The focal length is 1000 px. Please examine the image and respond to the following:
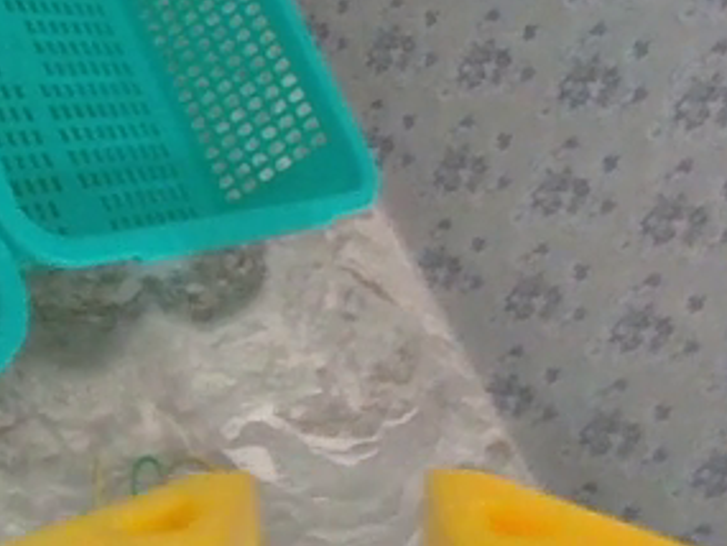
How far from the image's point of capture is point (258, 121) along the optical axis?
0.613 metres

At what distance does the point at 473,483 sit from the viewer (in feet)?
0.291

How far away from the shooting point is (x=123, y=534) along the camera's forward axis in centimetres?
7.8

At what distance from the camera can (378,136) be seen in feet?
2.771

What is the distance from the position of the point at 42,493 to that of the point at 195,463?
9.1 cm

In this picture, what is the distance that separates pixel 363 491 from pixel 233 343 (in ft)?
0.391

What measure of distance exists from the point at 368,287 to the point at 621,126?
217 mm

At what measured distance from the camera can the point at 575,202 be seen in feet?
2.486

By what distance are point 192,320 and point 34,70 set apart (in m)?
0.174

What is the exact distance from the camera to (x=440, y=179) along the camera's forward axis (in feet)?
2.693

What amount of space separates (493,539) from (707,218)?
670 millimetres

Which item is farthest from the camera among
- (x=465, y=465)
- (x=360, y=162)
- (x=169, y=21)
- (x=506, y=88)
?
(x=506, y=88)

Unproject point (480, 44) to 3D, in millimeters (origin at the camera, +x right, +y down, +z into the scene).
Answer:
(92, -179, 773)

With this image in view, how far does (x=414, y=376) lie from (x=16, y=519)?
0.313 m

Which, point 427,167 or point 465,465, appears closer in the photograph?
point 465,465

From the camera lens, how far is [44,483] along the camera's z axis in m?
0.476

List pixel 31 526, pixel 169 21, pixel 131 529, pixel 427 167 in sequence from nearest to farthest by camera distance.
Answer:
pixel 131 529
pixel 31 526
pixel 169 21
pixel 427 167

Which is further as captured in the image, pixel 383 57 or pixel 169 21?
pixel 383 57

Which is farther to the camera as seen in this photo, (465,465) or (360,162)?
(465,465)

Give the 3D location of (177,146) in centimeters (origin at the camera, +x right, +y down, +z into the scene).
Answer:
(-11.8, -8.0, 62.8)

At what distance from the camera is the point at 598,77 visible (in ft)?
2.384

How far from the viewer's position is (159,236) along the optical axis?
441 millimetres

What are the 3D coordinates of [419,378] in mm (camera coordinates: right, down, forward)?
(38, 71, 706)
